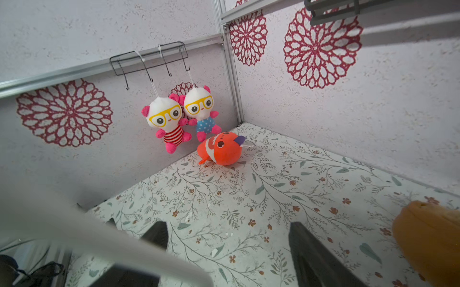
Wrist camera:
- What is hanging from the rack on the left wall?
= Two plush toys with yellow glasses
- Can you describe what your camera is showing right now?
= I see a table with a leafy floral pattern against pale walls with red lacy round decorations, some soft toys near the corner, and an orange-brown object at the right edge.
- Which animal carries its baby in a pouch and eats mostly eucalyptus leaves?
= The koala
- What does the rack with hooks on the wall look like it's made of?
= It looks like it's made of dark metal wire.
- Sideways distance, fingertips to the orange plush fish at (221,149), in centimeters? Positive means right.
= -2.4
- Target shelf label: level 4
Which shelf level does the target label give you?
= Level 4
